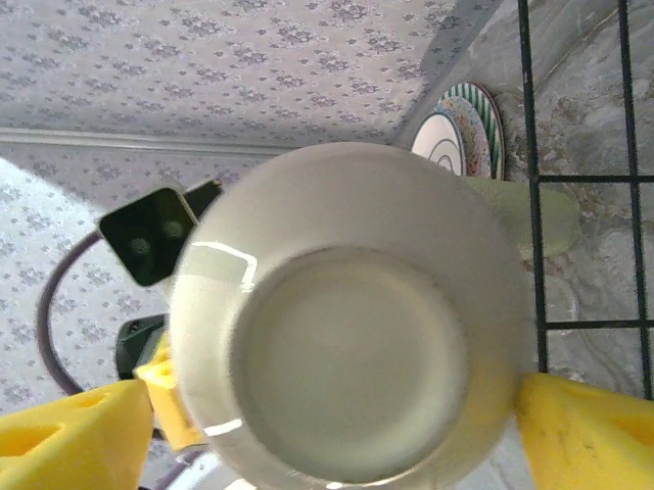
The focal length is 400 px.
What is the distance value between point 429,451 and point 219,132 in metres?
0.871

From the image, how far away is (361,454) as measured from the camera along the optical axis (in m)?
0.081

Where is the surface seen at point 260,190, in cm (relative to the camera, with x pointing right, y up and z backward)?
(-1.5, 1.2, -9.0)

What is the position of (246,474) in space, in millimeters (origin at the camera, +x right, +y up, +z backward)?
(-18, -51, -88)

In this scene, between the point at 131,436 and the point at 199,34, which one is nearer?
the point at 131,436

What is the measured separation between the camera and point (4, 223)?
2.705 feet

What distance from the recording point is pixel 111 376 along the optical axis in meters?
0.807

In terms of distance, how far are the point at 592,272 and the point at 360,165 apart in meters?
0.312

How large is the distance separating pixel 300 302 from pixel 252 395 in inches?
0.87

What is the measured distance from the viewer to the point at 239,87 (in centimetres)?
69.4

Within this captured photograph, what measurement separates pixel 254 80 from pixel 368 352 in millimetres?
678

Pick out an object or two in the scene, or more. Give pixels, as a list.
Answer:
- rack wires [535,204]

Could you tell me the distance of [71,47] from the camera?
1.916 feet

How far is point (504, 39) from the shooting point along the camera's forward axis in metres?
0.445

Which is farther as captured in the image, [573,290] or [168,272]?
[573,290]

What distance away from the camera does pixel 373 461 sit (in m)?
0.080

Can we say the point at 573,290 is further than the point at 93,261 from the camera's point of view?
No

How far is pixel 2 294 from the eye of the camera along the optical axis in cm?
80.2
